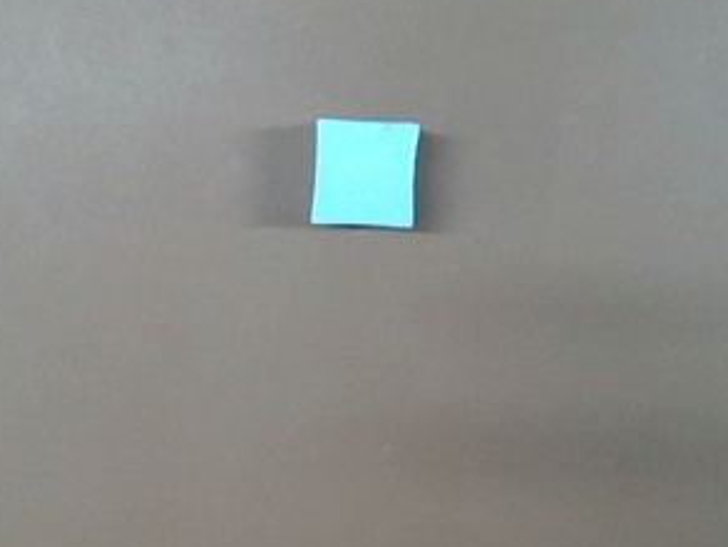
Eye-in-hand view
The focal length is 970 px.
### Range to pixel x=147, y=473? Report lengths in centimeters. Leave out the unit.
62.5

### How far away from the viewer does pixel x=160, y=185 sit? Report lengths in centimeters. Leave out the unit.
60.6

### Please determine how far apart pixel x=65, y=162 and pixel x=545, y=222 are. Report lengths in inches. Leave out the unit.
12.0

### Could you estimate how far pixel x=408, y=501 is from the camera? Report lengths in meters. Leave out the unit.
0.634

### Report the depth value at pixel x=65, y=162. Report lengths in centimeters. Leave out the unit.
60.2

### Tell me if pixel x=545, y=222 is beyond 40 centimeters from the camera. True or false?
true

